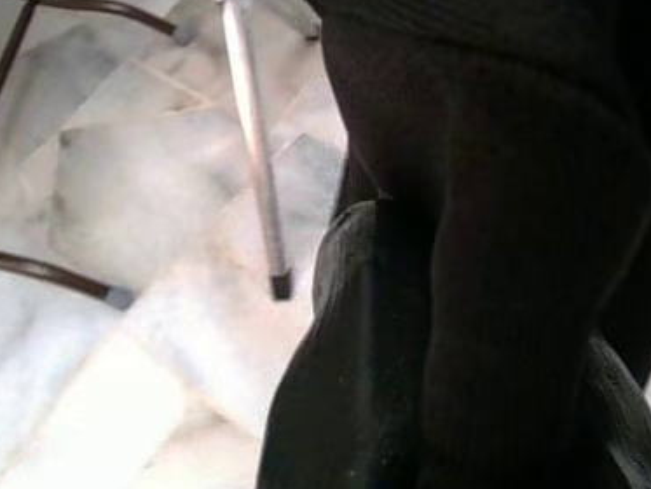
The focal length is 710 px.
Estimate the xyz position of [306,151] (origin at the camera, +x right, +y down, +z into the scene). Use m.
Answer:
(-0.025, -0.127, 0.978)

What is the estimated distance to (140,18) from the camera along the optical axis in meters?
1.060

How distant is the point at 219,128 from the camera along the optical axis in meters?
1.017

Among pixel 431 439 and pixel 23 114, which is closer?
pixel 431 439

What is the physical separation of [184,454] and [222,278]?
20.9 cm

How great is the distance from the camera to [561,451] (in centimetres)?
5.9

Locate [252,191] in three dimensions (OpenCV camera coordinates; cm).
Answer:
(-9.6, -7.0, 95.6)

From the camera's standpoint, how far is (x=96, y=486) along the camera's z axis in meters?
0.819

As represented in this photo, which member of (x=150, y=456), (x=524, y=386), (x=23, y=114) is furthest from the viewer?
(x=23, y=114)

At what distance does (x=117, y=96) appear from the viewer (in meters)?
1.080

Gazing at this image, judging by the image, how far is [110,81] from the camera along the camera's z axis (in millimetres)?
1100

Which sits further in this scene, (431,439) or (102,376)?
(102,376)

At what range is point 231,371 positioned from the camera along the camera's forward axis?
84.9 centimetres

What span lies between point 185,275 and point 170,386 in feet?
0.460

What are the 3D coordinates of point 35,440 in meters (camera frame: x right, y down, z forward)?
(-0.326, 0.221, 0.855)

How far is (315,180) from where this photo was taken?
952 mm

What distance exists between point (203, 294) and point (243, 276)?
5.3 cm

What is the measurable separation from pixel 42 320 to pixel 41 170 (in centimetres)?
23.4

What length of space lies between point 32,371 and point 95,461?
0.475 ft

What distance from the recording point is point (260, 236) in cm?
92.3

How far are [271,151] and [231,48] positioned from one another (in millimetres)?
245

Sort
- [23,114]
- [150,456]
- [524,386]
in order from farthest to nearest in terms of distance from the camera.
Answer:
[23,114] → [150,456] → [524,386]

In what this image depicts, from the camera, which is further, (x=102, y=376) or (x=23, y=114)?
(x=23, y=114)
